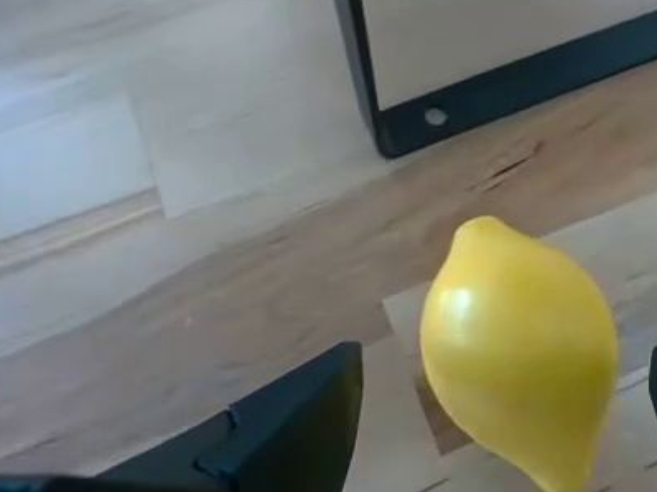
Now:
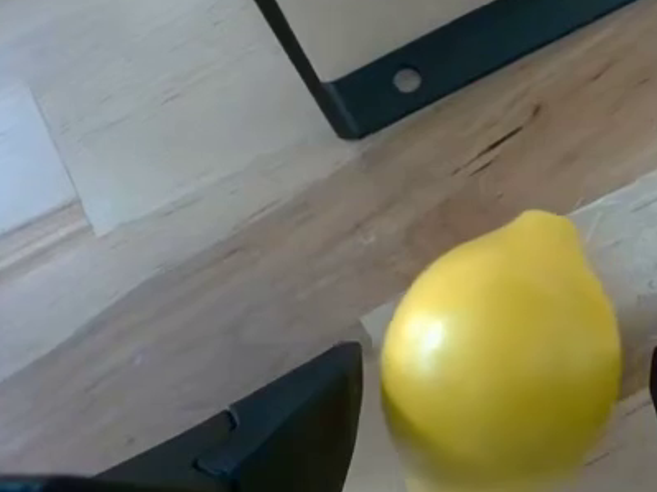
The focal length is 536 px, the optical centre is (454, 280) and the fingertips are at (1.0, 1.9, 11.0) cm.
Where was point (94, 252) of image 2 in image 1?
[162, 231]
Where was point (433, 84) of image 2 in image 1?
[457, 121]
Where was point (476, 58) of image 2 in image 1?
[493, 104]
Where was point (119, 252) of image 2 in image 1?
[184, 232]
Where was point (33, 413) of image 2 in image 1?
[94, 358]
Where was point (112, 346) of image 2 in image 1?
[168, 308]
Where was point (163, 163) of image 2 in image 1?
[232, 164]
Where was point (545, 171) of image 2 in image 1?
[543, 194]
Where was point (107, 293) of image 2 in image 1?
[169, 265]
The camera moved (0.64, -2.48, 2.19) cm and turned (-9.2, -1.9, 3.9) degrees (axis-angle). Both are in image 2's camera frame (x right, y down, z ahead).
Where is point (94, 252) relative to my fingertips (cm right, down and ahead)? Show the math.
Match in image 1: (162, 231)
Lens distortion: small
With the camera's turn undone = (162, 231) rotated by (9.2, 1.9, -3.9) degrees = (172, 164)
Shift in y = 164 - 252 = -88 px
Pixels from centre = 164 - 280 = -116 px
Depth = (focal length * move down - pixels from centre * move ahead) / shift = (536 * (-2.48) - (-116) * 2.19) / (-88) = (-1329.28 - (-254.04)) / (-88) = -1075.24 / (-88) = 12.2 cm
Right of the camera = (x - centre x) * depth / focal length = (94 - 454) * 12.2 / 536 = -8.2 cm
Down from the camera = (y - centre y) * depth / focal length = (252 - 280) * 12.2 / 536 = -0.6 cm
From the fingertips = (right, down, depth) - fingertips = (-8.2, -0.6, 12.2) - (1.0, 1.9, 11.0) = (-9.2, -2.5, 1.2) cm
Between the fingers? no
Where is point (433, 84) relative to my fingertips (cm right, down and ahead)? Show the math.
Match in image 1: (457, 121)
Lens distortion: small
With the camera's turn undone = (457, 121) rotated by (9.2, 1.9, -3.9) degrees = (461, 21)
Shift in y = 21 - 84 = -63 px
Pixels from centre = 21 - 280 = -259 px
Depth = (focal length * move down - pixels from centre * move ahead) / shift = (536 * (-2.48) - (-259) * 2.19) / (-63) = (-1329.28 - (-567.21)) / (-63) = -762.07 / (-63) = 12.1 cm
Right of the camera = (x - centre x) * depth / focal length = (433 - 454) * 12.1 / 536 = -0.5 cm
Down from the camera = (y - centre y) * depth / focal length = (84 - 280) * 12.1 / 536 = -4.4 cm
From the fingertips = (right, down, depth) - fingertips = (-0.5, -4.4, 12.1) - (1.0, 1.9, 11.0) = (-1.5, -6.3, 1.1) cm
Between the fingers? no
